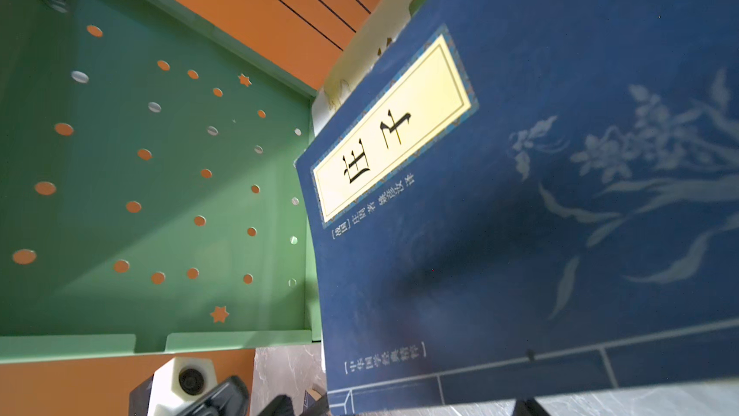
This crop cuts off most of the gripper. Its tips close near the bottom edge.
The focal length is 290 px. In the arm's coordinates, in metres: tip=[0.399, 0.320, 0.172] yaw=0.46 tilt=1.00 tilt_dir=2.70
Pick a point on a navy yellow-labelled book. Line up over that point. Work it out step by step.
Navy yellow-labelled book: at (535, 216)
Spot straight below the gripper: (433, 403)
Error right in the picture ≈ 0.043 m
Error up in the picture ≈ 0.056 m
Picture right, in the arm's axes = (cos(yaw), sin(yaw)) = (cos(0.46), sin(0.46)) = (0.896, 0.444)
Picture up, in the arm's axes = (-sin(yaw), cos(yaw)) = (-0.444, 0.896)
Move = error right × picture right + error up × picture up = 0.043 × (0.896, 0.444) + 0.056 × (-0.444, 0.896) = (0.014, 0.069) m
Goal = tip + move = (0.399, 0.320) + (0.014, 0.069) = (0.413, 0.389) m
Distance to move = √(0.014² + 0.069²) = 0.070 m
Lined up before moving (within 0.02 m)? 0.070 ≥ 0.02, so no
